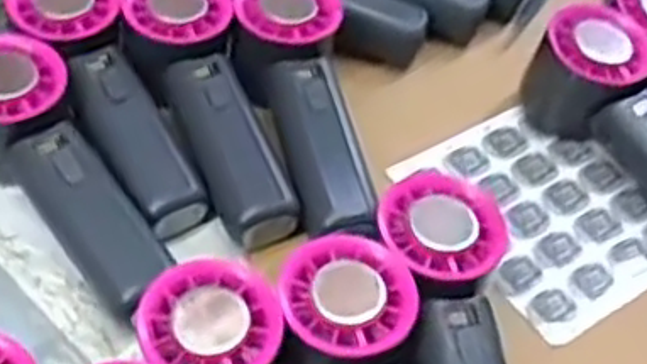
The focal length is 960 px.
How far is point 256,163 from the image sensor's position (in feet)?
1.525

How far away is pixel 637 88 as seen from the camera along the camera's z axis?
0.524 meters

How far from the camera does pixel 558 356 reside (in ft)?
1.492

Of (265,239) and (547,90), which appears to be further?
(547,90)

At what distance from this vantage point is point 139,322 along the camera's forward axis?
1.254ft

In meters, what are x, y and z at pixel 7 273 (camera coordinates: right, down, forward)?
(-0.148, 0.043, 0.442)

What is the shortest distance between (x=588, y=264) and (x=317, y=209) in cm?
14.3

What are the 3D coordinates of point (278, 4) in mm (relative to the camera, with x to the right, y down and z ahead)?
(-24, -94, 514)

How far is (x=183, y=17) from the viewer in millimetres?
496

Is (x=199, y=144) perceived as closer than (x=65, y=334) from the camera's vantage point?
No

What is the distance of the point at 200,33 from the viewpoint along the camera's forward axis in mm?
496

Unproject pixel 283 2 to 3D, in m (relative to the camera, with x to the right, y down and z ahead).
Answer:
(-0.021, -0.095, 0.514)

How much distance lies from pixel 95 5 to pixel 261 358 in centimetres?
22.4

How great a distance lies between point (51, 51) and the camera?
0.468 m

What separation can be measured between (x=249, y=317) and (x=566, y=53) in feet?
0.786

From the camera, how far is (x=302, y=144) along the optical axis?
1.561ft

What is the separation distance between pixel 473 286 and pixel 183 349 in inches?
5.05

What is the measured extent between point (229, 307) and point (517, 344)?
146mm

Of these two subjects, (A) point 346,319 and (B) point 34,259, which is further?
(B) point 34,259

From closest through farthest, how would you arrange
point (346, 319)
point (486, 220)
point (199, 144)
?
point (346, 319), point (486, 220), point (199, 144)

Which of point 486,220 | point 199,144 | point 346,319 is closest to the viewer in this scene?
point 346,319

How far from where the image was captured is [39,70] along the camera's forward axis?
18.18 inches
